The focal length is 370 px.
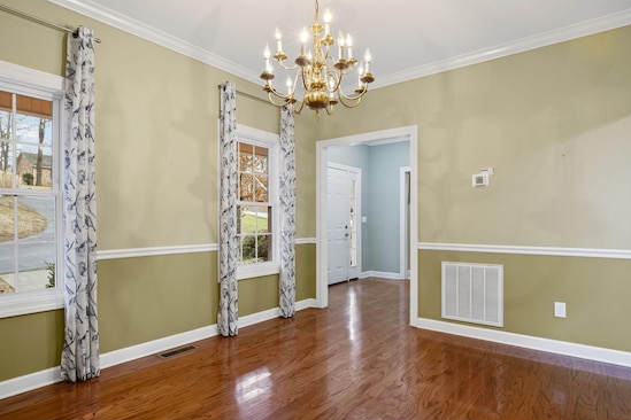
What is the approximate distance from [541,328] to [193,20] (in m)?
4.30

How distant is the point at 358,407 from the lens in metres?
2.40

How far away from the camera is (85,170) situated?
2.95 metres

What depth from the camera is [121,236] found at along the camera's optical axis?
3.28 meters

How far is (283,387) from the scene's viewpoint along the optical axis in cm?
272

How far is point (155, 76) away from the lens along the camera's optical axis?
11.6ft

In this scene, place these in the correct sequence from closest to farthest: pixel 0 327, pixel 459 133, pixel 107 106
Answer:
1. pixel 0 327
2. pixel 107 106
3. pixel 459 133

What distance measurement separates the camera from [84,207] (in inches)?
116

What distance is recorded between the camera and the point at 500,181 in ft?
12.0

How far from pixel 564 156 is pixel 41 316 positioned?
4.60 m

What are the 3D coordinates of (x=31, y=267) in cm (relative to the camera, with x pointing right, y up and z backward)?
(-218, -45, -291)

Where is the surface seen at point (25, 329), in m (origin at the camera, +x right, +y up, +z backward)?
(-2.12, -0.88, -2.76)

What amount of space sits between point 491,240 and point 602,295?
40.7 inches

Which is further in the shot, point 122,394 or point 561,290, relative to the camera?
point 561,290

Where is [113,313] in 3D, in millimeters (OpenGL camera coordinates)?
(-1736, -899, -3203)

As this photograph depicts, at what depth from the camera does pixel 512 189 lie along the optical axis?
359cm

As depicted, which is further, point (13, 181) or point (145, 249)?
point (145, 249)

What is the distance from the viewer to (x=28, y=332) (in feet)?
9.08

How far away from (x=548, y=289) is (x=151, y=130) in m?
4.05

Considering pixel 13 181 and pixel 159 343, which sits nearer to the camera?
pixel 13 181

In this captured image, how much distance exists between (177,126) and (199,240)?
1169 millimetres

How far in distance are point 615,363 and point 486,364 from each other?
43.5 inches

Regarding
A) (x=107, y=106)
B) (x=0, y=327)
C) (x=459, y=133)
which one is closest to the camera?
(x=0, y=327)
